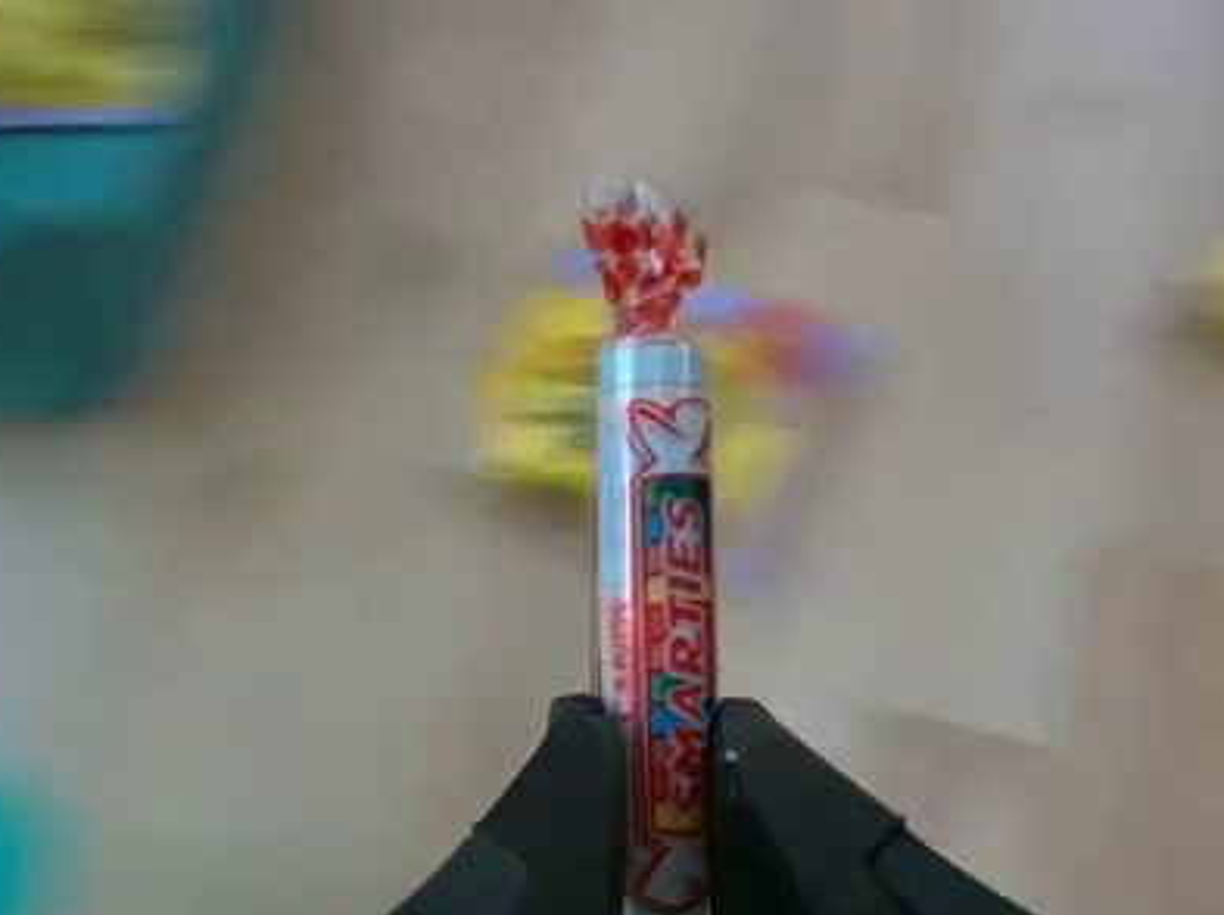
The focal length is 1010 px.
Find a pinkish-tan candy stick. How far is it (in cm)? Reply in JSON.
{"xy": [658, 592], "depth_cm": 10.3}
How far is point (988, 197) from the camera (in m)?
0.257
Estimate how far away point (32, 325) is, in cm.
20.7
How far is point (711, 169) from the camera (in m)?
0.266
